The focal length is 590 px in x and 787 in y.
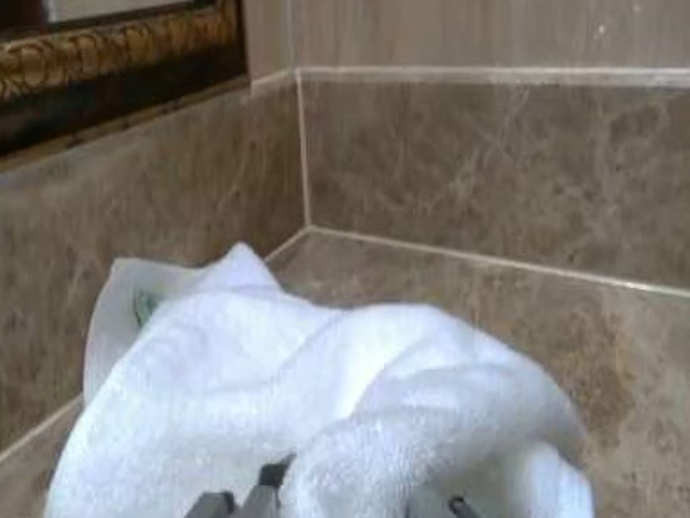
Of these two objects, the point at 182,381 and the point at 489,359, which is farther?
the point at 182,381

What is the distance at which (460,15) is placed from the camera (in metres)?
0.499

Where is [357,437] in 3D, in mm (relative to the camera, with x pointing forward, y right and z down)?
(171, 3, 39)

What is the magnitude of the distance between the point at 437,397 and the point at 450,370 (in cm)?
2.3

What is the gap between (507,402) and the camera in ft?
0.668

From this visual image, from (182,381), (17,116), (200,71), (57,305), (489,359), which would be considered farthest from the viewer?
(200,71)

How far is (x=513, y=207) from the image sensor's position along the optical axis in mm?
497

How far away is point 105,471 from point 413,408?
0.126 metres

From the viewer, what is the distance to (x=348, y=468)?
0.166m

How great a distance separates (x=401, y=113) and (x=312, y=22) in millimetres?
112

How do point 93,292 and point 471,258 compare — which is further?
point 471,258

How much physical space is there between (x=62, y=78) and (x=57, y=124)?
0.021 m

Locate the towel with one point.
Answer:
(316, 393)

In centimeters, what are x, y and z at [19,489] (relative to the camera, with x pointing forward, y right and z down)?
(30.6, -17.9, 9.4)

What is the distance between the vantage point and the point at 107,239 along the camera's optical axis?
1.258 feet

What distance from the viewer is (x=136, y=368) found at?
0.253m

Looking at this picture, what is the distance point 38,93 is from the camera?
1.067 feet

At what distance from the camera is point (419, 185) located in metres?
0.533
